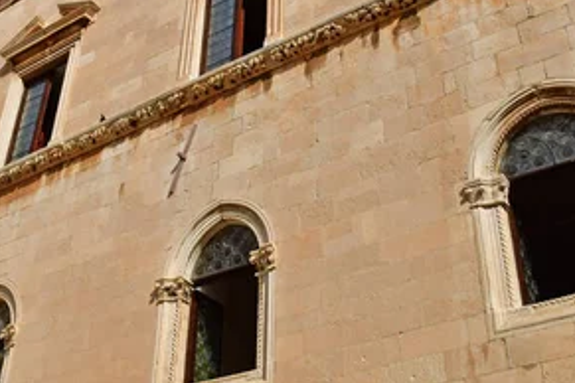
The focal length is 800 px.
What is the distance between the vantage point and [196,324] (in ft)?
25.9

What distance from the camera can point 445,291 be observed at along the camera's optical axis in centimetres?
620

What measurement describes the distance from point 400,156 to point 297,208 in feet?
3.58

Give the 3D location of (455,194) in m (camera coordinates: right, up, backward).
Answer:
(1.36, -0.02, -6.53)

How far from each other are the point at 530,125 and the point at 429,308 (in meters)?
1.74

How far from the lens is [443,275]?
627cm

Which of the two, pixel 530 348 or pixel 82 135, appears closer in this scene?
pixel 530 348

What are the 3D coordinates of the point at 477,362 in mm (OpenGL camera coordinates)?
(1340, -1204, -5815)

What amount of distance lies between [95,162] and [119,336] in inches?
96.5

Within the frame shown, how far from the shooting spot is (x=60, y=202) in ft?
31.6

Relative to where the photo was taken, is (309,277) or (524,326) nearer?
(524,326)

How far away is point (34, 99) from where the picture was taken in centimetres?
1177

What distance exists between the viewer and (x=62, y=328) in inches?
338

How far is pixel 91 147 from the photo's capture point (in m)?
9.67

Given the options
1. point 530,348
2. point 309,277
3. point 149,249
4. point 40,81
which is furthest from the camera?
point 40,81

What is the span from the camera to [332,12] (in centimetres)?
852

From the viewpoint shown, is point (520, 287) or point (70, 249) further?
point (70, 249)

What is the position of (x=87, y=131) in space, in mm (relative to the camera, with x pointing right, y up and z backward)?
(-2479, 749, -9752)

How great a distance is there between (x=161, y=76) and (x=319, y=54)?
250 centimetres

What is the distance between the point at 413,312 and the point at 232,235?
232 cm

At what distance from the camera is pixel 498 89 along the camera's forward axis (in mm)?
6756

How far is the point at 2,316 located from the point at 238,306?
2955 millimetres

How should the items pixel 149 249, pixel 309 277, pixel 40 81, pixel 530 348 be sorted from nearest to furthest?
1. pixel 530 348
2. pixel 309 277
3. pixel 149 249
4. pixel 40 81
